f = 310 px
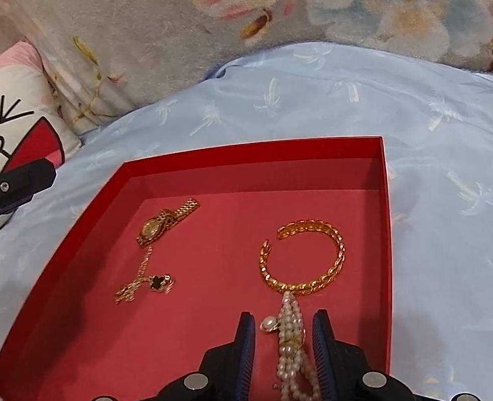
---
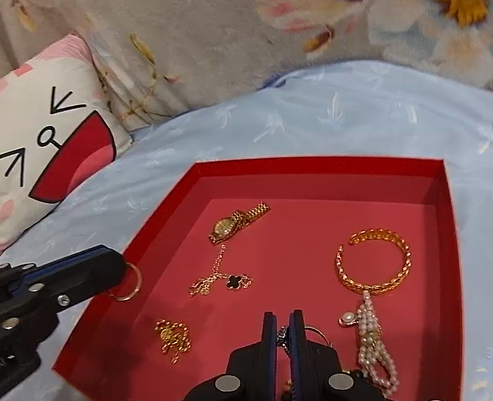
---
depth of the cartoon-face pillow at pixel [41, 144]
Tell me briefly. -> Looks like 456 millimeters.
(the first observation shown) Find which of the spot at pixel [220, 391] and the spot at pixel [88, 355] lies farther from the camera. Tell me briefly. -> The spot at pixel [88, 355] sits farther back.
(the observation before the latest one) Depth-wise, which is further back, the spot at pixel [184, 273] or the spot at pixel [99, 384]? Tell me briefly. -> the spot at pixel [184, 273]
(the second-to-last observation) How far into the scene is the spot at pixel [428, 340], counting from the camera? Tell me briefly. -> That's 134 millimeters.
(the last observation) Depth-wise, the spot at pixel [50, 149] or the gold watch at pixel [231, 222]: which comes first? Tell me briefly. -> The nearer one is the gold watch at pixel [231, 222].
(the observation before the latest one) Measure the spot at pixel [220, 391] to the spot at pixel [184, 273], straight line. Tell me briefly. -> Approximately 158 millimeters.
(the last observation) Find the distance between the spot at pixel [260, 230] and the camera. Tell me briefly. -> Roughly 283 millimeters.
